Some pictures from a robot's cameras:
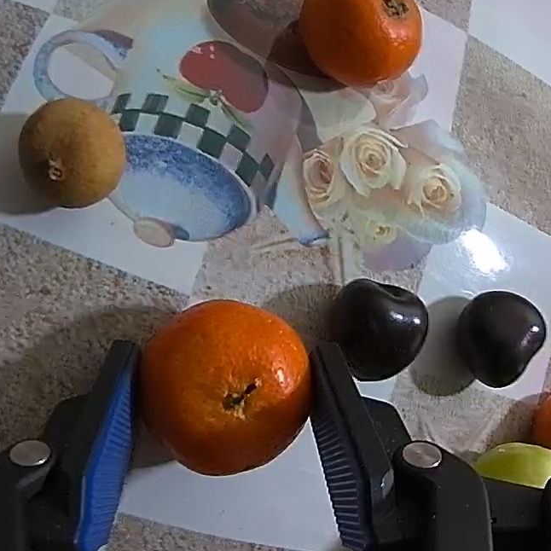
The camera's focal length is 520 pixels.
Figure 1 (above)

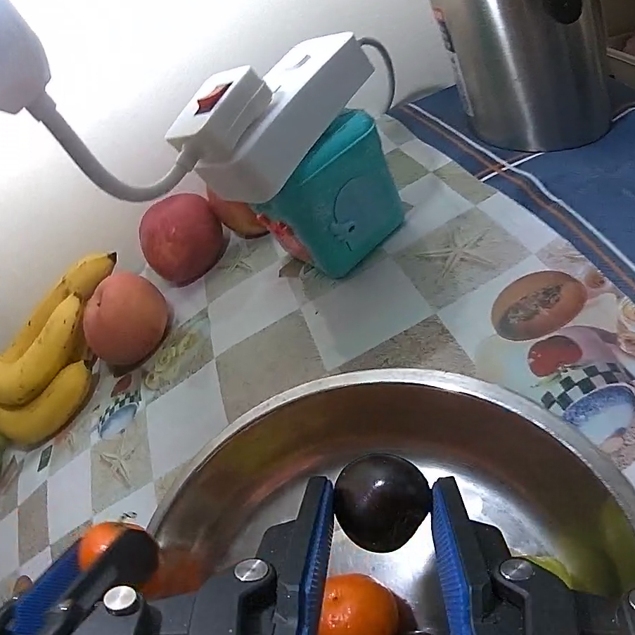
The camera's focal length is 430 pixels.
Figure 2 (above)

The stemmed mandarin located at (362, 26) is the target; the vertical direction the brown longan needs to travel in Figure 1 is up.
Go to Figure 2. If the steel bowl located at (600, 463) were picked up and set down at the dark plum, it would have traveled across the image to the left.
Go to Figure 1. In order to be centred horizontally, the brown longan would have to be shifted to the right.
